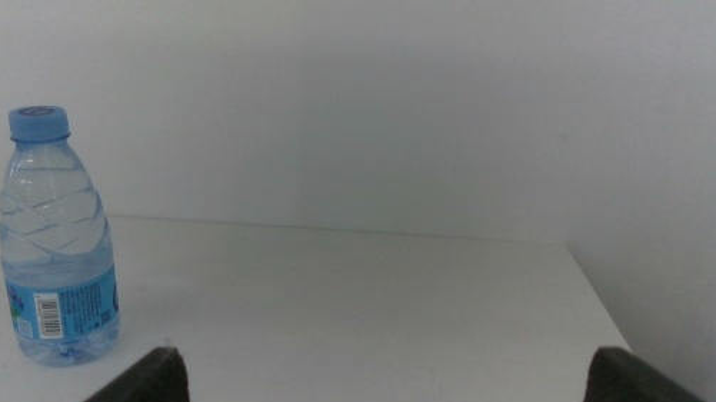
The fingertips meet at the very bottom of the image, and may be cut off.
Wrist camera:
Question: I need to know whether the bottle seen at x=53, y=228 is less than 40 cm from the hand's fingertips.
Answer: Yes

